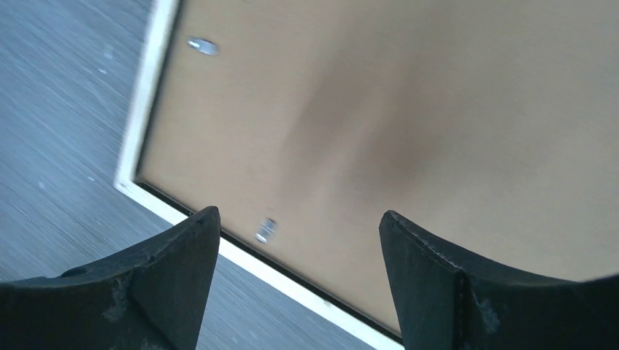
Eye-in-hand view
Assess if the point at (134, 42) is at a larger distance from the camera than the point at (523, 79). Yes
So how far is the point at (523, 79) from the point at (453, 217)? 89 mm
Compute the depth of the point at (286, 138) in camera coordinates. 222 mm
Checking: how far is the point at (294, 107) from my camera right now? 214 mm
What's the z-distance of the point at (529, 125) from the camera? 178 mm
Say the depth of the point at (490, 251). 202 mm
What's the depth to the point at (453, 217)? 203 mm
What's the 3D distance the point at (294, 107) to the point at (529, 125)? 141 mm
